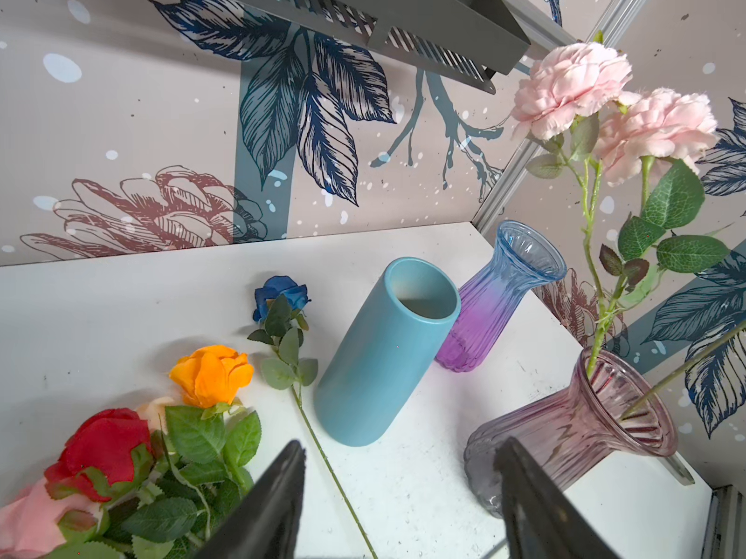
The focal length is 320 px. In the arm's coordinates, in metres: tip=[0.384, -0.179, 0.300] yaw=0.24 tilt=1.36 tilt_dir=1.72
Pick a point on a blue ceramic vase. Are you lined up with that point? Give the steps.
Blue ceramic vase: at (386, 358)
Where the gripper would land if lowered straight down: below the image
Error right in the image ≈ 0.038 m
Error up in the image ≈ 0.121 m
Image right, in the arm's axes = (cos(yaw), sin(yaw)) = (cos(0.24), sin(0.24)) = (0.971, 0.238)
Image up, in the arm's axes = (-sin(yaw), cos(yaw)) = (-0.238, 0.971)
Move = error right × image right + error up × image up = 0.038 × (0.971, 0.238) + 0.121 × (-0.238, 0.971) = (0.008, 0.127) m
Target = tip + move = (0.384, -0.179) + (0.008, 0.127) = (0.392, -0.052) m
Distance to move = √(0.008² + 0.127²) = 0.127 m
Lined up (within 0.02 m)? 0.127 ≥ 0.02, so no
